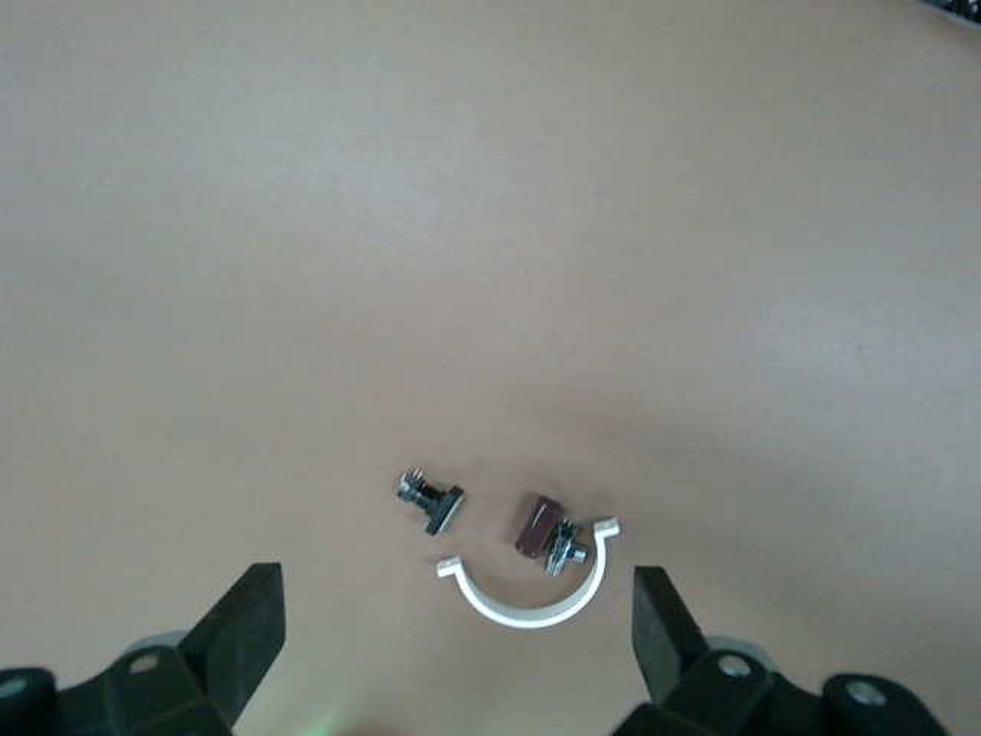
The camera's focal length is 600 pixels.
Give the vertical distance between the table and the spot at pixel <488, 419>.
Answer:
0.000 m
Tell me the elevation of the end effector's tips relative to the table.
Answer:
0.461 m
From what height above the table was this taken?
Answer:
0.614 m
